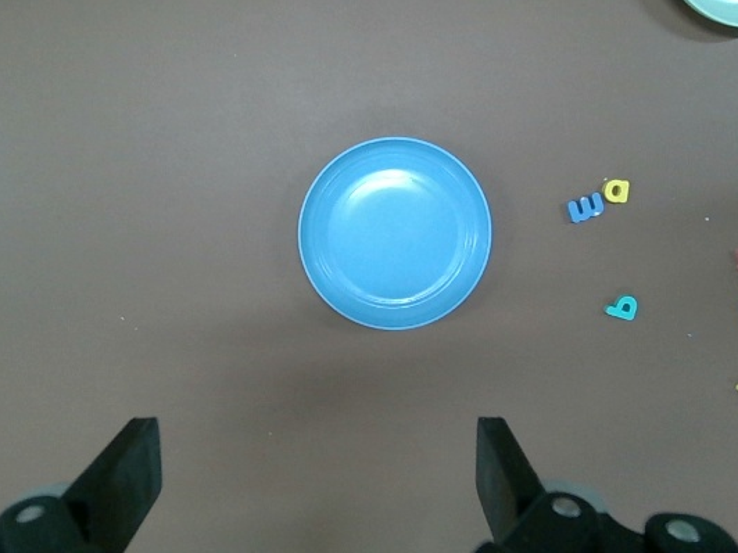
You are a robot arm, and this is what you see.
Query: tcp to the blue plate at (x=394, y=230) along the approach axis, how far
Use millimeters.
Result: Roughly 404 millimeters.
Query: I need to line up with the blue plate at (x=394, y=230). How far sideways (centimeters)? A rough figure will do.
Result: 5 centimeters to the right.
